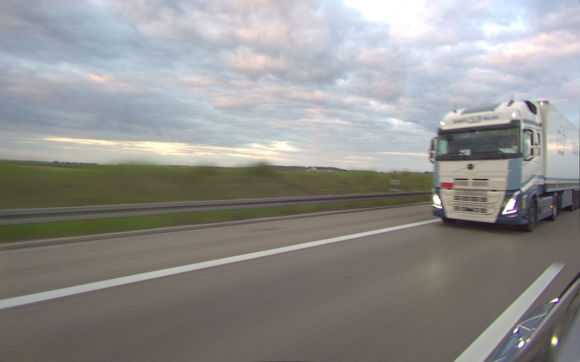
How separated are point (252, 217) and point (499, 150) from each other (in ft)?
25.1

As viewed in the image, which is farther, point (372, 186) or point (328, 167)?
point (372, 186)

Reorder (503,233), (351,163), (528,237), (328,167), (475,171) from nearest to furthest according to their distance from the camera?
1. (528,237)
2. (503,233)
3. (475,171)
4. (328,167)
5. (351,163)

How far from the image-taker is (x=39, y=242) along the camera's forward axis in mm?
6263

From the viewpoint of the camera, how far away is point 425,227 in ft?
29.4

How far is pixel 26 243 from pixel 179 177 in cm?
563

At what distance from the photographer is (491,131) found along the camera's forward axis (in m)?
8.99

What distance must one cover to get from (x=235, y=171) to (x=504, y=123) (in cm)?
980

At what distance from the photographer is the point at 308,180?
52.0 ft

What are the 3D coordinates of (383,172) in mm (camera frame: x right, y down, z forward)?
(7154, -391, 22047)

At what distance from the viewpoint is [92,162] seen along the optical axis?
1012 cm

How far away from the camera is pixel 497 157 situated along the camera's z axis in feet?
27.9

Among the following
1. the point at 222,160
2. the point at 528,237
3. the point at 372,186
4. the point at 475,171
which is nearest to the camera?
the point at 528,237

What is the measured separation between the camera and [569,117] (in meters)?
12.3

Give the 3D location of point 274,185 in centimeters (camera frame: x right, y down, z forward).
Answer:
(-55, 36, 1393)

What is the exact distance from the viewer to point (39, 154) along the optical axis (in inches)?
365

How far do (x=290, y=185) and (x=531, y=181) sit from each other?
9101 mm

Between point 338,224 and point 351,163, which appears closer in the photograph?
point 338,224

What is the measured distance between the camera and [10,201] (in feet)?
26.0

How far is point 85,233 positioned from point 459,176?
10441mm

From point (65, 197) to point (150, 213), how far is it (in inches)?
119

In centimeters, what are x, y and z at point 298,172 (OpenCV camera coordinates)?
(64, -28, 1617)

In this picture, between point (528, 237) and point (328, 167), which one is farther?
point (328, 167)
